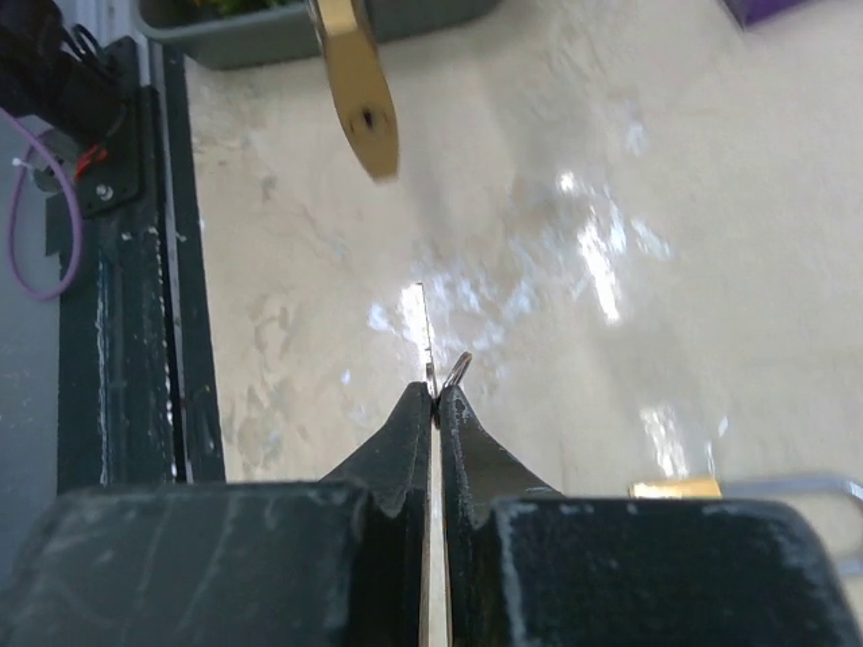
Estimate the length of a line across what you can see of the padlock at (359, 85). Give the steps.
Actual size ~ 1.6 cm
Endpoints: (332, 94), (385, 78)
Size in pixels = sqrt((385 - 332)**2 + (94 - 78)**2) = 55 px
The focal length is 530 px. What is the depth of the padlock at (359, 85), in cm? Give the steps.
Distance = focal length * actual size / size in pixels = 530 * 1.6 / 55 = 15.4 cm
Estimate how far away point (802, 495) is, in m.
0.269
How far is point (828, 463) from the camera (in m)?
0.269
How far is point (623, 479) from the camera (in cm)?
29.8
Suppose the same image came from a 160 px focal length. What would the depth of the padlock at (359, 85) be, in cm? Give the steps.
Distance = focal length * actual size / size in pixels = 160 * 1.6 / 55 = 4.7 cm
